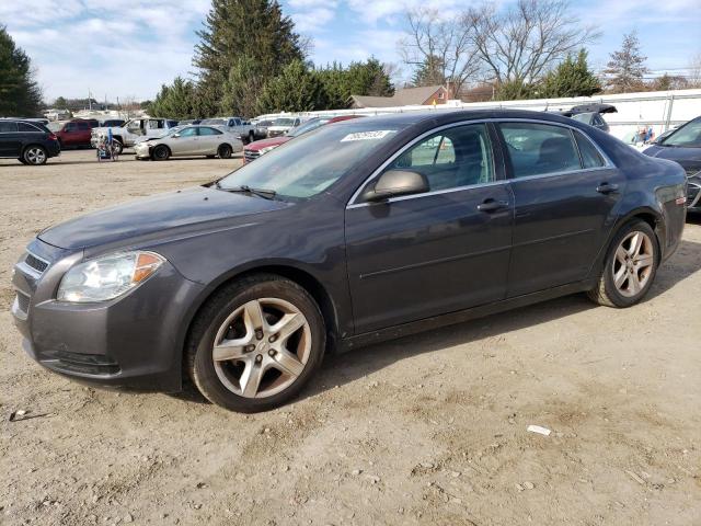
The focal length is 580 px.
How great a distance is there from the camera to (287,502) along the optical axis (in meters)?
2.43

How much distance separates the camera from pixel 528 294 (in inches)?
161

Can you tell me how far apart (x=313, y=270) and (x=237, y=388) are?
750 millimetres

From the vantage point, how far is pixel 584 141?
4.45 meters

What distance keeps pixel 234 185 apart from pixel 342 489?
2289 millimetres

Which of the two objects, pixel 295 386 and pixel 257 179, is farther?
pixel 257 179

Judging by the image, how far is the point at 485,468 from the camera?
2.64 m

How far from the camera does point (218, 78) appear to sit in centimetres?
6562

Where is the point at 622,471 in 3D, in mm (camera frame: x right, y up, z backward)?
(1221, -936, -2602)

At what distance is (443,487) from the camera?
8.24 feet

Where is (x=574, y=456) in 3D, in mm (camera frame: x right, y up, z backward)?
(1052, -908, -2723)

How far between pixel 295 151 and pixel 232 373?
5.81ft

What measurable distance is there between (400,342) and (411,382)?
2.08ft

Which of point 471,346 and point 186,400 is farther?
point 471,346

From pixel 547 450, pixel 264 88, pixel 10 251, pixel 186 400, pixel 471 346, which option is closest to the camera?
pixel 547 450

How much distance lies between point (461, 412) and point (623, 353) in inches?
57.8

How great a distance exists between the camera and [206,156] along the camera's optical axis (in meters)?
26.8

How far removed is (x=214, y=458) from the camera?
2.75 meters

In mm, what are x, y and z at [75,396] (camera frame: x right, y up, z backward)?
(-1593, -769, -3352)

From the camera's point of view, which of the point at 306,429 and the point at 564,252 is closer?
the point at 306,429

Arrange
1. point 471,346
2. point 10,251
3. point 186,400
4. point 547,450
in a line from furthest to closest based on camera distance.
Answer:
point 10,251 → point 471,346 → point 186,400 → point 547,450

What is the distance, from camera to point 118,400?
3311mm

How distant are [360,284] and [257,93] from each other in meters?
58.0
